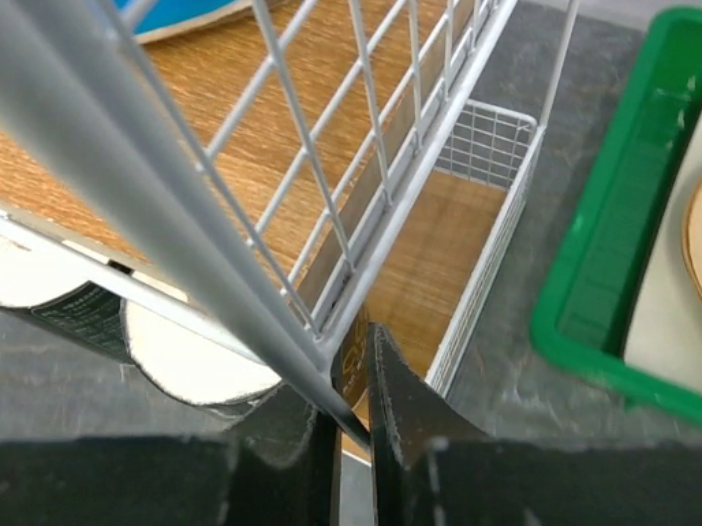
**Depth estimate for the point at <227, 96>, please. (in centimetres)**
About 9.5 centimeters.

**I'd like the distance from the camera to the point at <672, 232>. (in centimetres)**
About 30.7 centimeters.

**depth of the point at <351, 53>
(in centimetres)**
About 10.0 centimeters.

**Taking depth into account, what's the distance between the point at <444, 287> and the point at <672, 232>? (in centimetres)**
About 13.7 centimeters.

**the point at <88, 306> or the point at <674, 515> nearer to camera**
The point at <674, 515>.

